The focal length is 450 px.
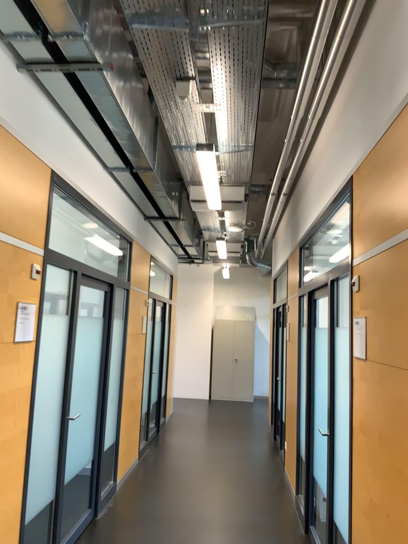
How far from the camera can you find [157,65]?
9.16 feet

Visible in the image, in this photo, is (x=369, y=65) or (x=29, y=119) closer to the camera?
(x=369, y=65)

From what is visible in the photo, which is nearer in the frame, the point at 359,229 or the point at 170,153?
the point at 359,229

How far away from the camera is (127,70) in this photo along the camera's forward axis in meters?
2.61

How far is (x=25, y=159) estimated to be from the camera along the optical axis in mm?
2408

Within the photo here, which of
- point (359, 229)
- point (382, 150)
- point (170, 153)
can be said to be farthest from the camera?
point (170, 153)

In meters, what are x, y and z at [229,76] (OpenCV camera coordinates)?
(0.16, -1.16, 2.78)

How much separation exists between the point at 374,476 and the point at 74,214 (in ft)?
8.12

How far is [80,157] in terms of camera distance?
10.7 feet

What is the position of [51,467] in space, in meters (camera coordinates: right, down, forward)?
(-0.98, 1.30, 2.94)

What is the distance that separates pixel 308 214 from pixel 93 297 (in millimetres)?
2063

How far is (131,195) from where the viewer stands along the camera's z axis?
4613mm

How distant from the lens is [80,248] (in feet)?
11.2

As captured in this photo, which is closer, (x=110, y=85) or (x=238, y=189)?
(x=110, y=85)

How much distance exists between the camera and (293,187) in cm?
486

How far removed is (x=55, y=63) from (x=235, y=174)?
2.36 meters

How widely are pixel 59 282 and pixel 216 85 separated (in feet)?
5.37

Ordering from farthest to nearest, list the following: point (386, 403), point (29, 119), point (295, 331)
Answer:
point (295, 331)
point (29, 119)
point (386, 403)

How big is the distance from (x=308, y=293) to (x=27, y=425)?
256cm

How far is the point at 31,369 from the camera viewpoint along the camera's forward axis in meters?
2.46

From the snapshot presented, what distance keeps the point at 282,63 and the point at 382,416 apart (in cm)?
301

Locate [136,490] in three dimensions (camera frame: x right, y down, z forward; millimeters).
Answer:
(-674, 2256, 4562)

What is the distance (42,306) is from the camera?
110 inches
